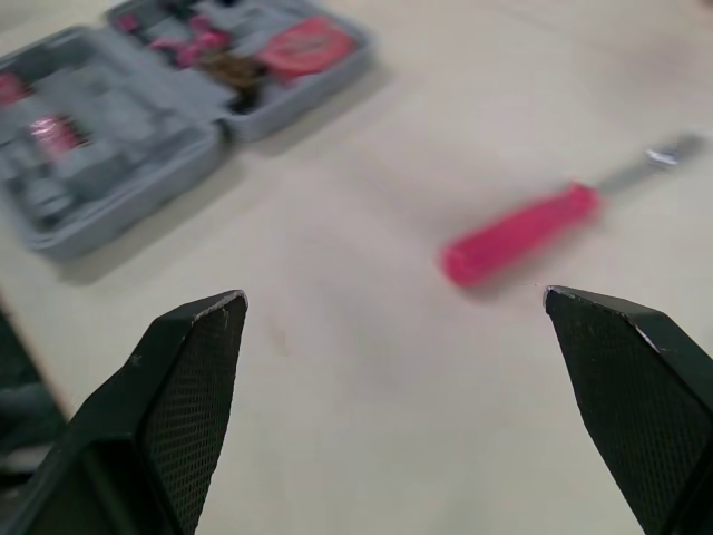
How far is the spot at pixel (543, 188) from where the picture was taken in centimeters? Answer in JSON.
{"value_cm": 22.6}
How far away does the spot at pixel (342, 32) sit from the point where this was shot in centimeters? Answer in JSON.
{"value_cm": 30.5}
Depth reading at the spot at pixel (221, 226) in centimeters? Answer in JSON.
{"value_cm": 23.5}
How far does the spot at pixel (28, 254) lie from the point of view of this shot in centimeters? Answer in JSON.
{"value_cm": 23.3}
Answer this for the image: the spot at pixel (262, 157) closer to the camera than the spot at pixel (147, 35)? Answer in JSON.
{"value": true}
